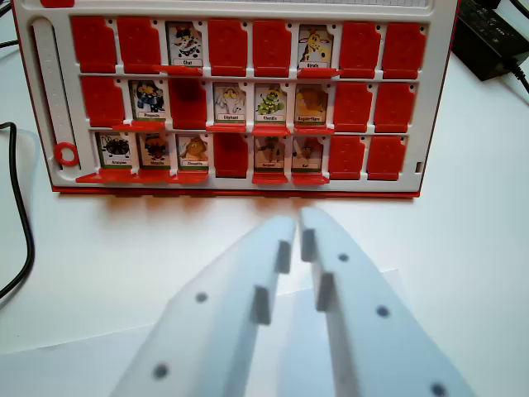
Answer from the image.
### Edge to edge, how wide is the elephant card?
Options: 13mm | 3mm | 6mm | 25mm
25mm

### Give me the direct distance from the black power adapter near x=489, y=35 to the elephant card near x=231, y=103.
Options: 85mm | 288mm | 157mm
288mm

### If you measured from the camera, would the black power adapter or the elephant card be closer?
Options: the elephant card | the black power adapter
the elephant card

